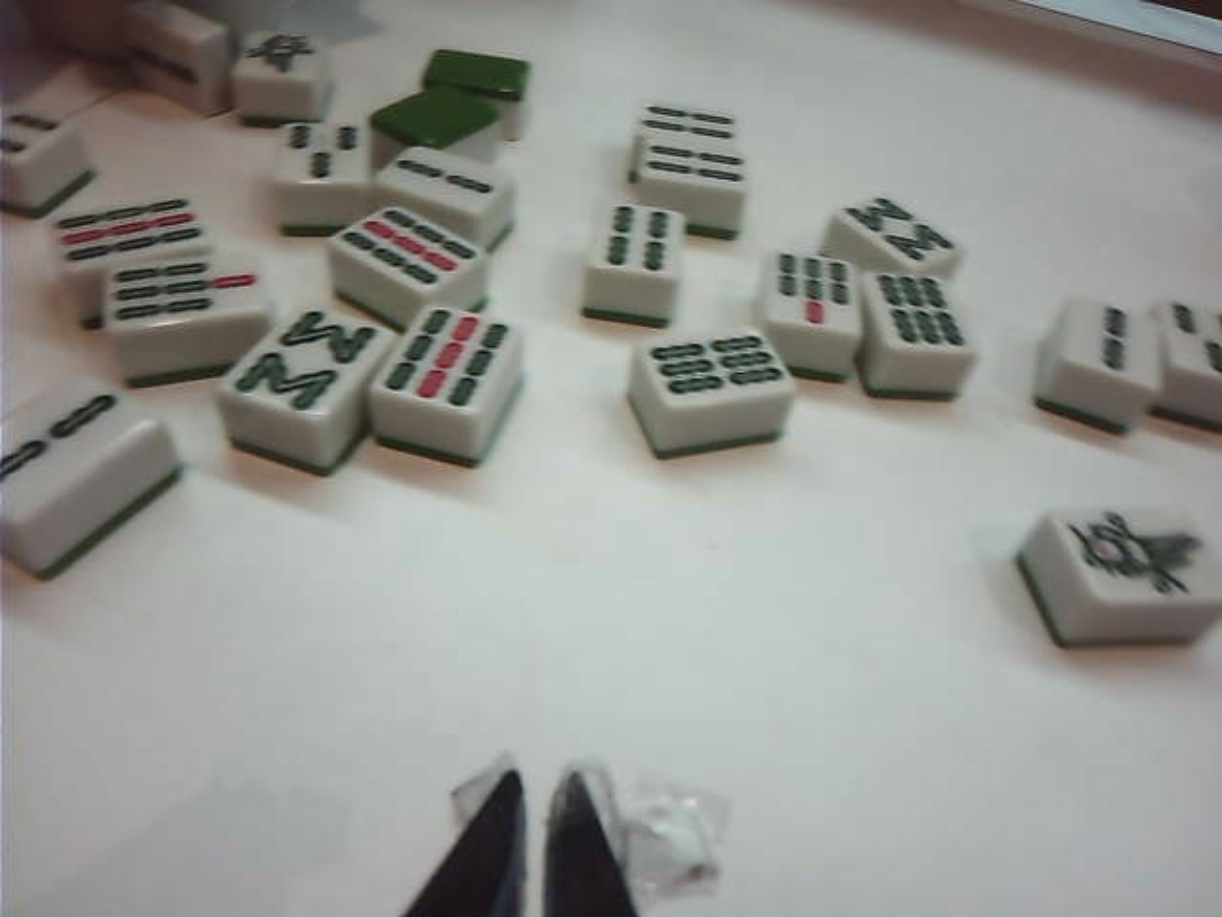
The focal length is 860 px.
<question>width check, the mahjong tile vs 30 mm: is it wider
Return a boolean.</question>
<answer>True</answer>
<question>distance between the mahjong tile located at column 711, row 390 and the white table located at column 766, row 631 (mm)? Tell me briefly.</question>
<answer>About 72 mm apart.</answer>
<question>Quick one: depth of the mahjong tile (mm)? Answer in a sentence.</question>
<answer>It's roughly 255 mm from the lens.</answer>
